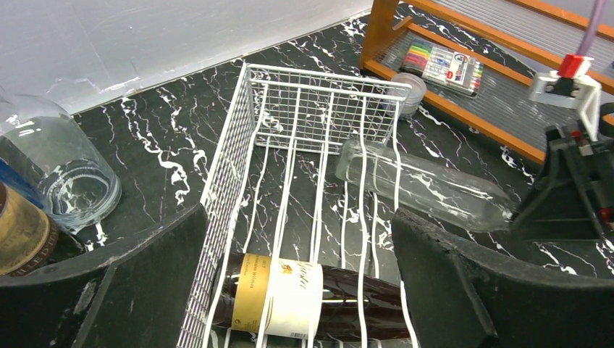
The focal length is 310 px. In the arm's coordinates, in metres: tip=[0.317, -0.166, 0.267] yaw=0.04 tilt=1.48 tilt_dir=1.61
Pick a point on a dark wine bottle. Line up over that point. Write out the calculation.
Dark wine bottle: pixel (318, 297)
Where the gripper would land: (285, 300)
Error right in the picture ≈ 0.031 m
Error up in the picture ≈ 0.004 m
Picture right, in the arm's axes = (cos(yaw), sin(yaw)) = (cos(0.04), sin(0.04)) = (0.999, 0.040)
Picture up, in the arm's axes = (-sin(yaw), cos(yaw)) = (-0.040, 0.999)
Move = error right * picture right + error up * picture up = 0.031 * (0.999, 0.040) + 0.004 * (-0.040, 0.999) = (0.031, 0.005) m
New position = tip + move = (0.317, -0.166) + (0.031, 0.005) = (0.348, -0.161) m
Distance to move = sqrt(0.031^2 + 0.005^2) = 0.031 m
Already lined up (within 0.02 m)? 0.031 >= 0.02, so no
